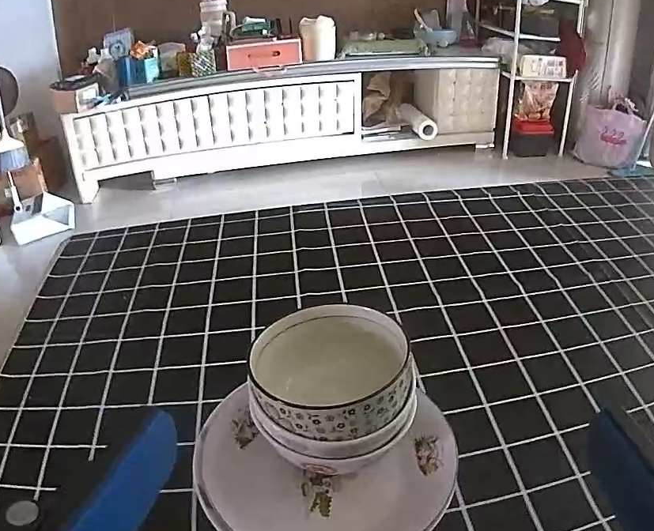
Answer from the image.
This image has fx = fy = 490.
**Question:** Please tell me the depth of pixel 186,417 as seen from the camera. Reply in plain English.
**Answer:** Its depth is about 40.2 cm.

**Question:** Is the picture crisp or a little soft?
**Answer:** It is a little soft, with fine details in the background blurred.

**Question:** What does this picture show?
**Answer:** It shows a stack of bowls on a plate on a black surface with white grid lines, with a cluttered white cabinet and a shelf rack in the background.

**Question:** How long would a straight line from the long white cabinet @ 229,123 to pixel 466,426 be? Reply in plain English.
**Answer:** Estimated: 157.7 cm.

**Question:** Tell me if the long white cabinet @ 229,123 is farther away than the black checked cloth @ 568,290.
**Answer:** Yes

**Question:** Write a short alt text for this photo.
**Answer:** Stacked bowls on a floral plate, set on a dark grid-patterned surface between two gripper fingers.

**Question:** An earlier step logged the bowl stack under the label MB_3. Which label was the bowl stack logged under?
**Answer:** MB_3

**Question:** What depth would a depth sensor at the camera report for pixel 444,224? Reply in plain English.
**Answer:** Roughly 65.0 cm.

